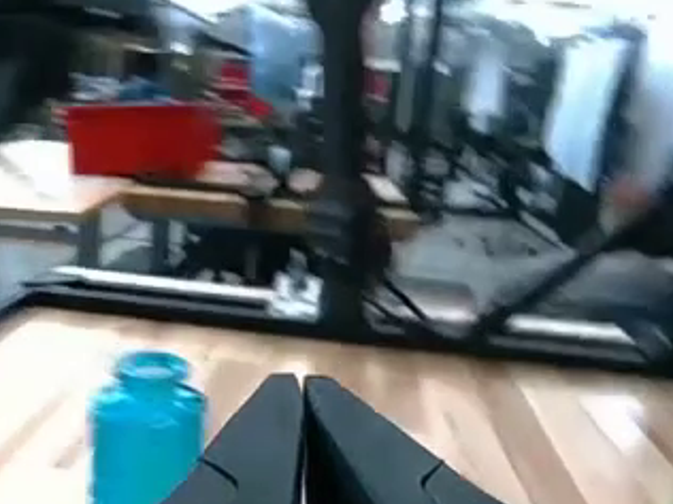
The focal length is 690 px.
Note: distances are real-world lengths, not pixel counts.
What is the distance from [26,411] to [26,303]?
10.70 inches

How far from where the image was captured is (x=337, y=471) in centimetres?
7.8

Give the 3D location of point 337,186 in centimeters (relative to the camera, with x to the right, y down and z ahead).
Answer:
(-0.1, -6.6, 70.7)

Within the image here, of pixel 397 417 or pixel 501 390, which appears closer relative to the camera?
pixel 397 417

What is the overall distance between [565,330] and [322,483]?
792 mm

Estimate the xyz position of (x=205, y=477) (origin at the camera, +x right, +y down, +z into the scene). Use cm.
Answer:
(-1.3, 2.3, 6.8)

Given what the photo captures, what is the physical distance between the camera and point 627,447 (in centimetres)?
59.6

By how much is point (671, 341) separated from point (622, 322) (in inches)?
3.42

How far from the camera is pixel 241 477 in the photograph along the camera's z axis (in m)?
0.068

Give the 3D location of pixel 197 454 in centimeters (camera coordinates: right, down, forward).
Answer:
(-6.4, 9.3, 30.7)

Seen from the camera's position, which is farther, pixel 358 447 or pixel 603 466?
pixel 603 466

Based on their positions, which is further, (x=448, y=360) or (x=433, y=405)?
(x=448, y=360)

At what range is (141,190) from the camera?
1.837 meters

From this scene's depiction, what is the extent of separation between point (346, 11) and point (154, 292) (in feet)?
1.284

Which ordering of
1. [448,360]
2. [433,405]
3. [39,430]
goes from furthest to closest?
[448,360]
[433,405]
[39,430]

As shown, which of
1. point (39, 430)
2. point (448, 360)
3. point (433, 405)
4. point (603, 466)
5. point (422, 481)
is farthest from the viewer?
point (448, 360)

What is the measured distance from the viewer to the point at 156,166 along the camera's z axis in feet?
6.694

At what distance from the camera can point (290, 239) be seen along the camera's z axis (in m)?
1.903

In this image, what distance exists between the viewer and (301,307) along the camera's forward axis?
79.9 cm

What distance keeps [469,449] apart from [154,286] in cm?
44.9

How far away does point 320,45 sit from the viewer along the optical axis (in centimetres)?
67.1

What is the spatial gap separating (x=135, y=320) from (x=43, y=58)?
43.3 centimetres

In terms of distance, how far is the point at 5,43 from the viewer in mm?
362
